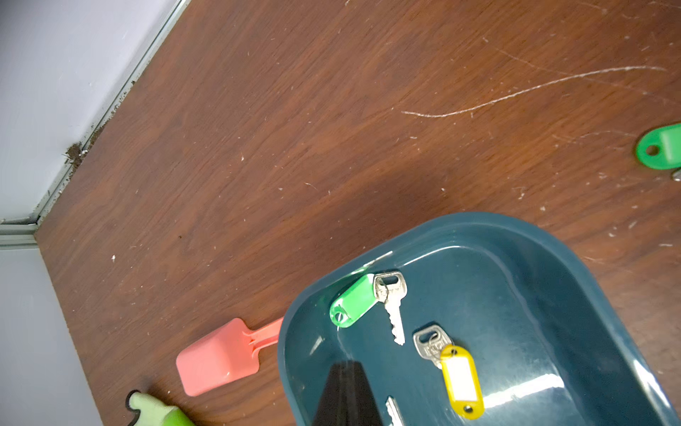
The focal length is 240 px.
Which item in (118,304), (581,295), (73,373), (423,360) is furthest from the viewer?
(73,373)

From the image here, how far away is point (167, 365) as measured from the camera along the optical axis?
28.4 cm

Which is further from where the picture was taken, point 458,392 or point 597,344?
point 458,392

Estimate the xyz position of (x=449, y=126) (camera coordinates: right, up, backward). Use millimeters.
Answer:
(79, 70, -173)

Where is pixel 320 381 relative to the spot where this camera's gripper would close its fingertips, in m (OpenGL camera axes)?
(-0.014, -0.044, -0.064)

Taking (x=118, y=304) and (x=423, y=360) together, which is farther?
(x=118, y=304)

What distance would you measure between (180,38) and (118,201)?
205mm

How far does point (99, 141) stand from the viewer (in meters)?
0.325

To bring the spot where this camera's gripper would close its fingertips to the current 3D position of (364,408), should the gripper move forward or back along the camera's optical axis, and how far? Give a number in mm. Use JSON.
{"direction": "back", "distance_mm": 28}

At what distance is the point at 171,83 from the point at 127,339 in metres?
0.306

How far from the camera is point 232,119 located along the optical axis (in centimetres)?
24.3

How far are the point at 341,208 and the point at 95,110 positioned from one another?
39.4 cm

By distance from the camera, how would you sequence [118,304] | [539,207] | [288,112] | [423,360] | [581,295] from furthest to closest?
[118,304] → [288,112] → [423,360] → [539,207] → [581,295]

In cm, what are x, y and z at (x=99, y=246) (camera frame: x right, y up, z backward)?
(-33.4, -2.0, -32.9)

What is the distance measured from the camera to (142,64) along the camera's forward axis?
0.956 ft

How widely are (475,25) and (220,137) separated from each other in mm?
239

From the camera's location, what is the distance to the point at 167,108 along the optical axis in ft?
0.907

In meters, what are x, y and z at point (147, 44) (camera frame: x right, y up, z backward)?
(-0.233, 0.209, -0.287)

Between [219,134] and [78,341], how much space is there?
375mm

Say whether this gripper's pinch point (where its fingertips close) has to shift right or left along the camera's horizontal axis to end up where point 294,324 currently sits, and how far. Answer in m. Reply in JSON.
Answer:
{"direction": "left", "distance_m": 0.027}

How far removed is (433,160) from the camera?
0.579 ft

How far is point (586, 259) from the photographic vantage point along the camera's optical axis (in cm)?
14.8

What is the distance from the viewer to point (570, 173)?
150mm

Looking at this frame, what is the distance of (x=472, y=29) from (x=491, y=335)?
19.8 cm

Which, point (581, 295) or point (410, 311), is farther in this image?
point (410, 311)

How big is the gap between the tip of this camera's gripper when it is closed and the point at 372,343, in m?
0.102

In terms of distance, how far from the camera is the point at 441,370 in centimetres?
17.2
